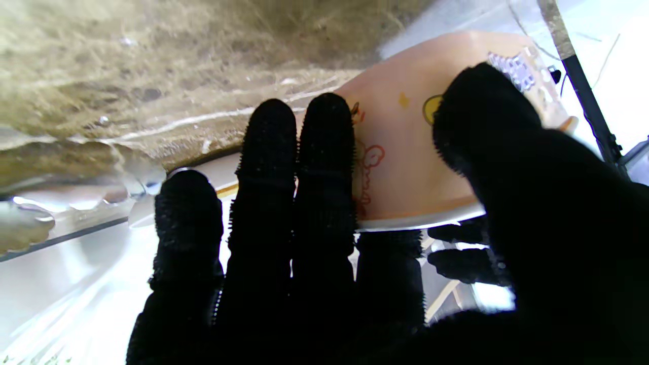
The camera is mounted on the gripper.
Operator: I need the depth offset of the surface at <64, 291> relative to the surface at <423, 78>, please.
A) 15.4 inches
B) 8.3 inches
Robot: A)
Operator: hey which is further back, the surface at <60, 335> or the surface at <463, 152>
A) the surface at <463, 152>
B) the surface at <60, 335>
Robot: B)
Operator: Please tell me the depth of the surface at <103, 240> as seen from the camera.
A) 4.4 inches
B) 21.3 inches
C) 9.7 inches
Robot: B)
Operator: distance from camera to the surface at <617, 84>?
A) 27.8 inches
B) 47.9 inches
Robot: A)
